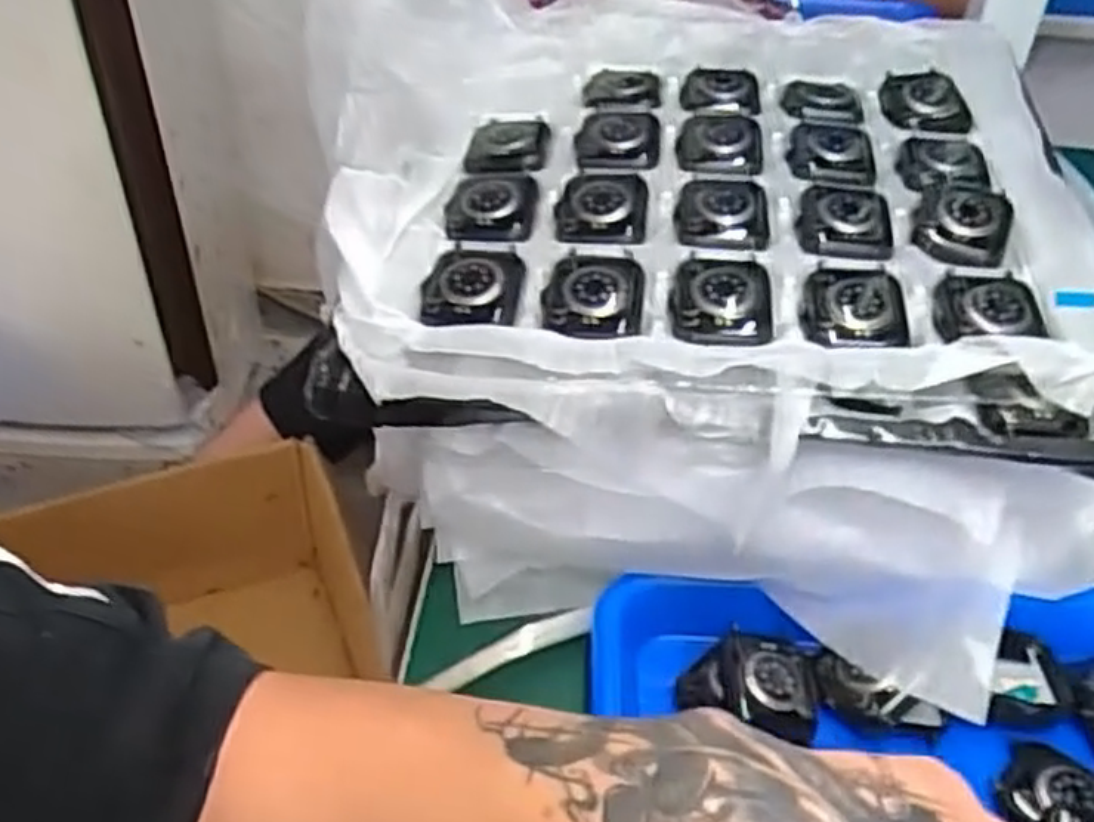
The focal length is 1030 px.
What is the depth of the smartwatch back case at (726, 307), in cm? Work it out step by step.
Edges: (668, 300), (771, 300)
True size ~ 4.0 cm
Size in the image = 771 - 668 = 103 px
Depth = focal length * true size / size in the image = 1030 * 4.0 / 103 = 40.0 cm
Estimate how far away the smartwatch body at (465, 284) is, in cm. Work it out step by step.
Edges: (420, 288), (522, 288)
True size ~ 4.0 cm
Size in the image = 522 - 420 = 102 px
Depth = focal length * true size / size in the image = 1030 * 4.0 / 102 = 40.4 cm
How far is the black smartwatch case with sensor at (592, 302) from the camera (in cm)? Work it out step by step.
Edges: (541, 297), (643, 297)
True size ~ 4.0 cm
Size in the image = 643 - 541 = 102 px
Depth = focal length * true size / size in the image = 1030 * 4.0 / 102 = 40.4 cm
